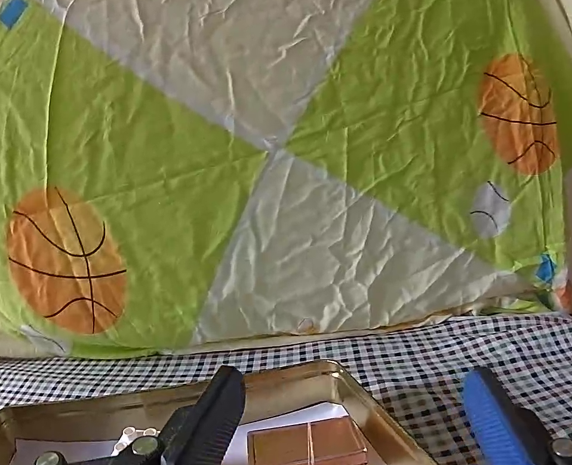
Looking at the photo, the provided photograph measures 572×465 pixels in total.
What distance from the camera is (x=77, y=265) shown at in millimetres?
346

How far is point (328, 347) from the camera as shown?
0.38 meters

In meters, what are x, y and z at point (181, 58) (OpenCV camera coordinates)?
(-0.112, -0.178, 0.336)

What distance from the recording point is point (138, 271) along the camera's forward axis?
35.6 cm

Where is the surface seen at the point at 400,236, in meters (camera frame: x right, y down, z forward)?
(0.124, 0.004, 0.384)

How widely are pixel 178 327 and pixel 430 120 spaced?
13.90 inches

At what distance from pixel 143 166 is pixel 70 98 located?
12.1 centimetres

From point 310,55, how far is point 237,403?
1.127 ft

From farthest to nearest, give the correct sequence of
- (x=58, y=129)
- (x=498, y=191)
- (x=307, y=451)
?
1. (x=498, y=191)
2. (x=58, y=129)
3. (x=307, y=451)

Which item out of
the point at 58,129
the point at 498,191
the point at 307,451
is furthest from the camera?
the point at 498,191

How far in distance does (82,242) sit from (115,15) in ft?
0.80

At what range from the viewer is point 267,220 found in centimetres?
36.6

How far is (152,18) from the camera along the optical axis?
0.33m

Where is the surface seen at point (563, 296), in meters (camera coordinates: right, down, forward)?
(0.382, 0.082, 0.398)

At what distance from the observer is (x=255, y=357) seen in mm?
381

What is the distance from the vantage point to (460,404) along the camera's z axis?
0.25 meters

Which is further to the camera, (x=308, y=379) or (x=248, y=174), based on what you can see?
(x=248, y=174)

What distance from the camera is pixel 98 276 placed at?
349mm

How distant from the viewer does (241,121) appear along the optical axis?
35.2cm

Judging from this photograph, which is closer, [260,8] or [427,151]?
[260,8]

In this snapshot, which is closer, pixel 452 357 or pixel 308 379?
pixel 308 379

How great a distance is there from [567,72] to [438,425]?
0.53 metres

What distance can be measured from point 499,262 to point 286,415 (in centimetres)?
31.8
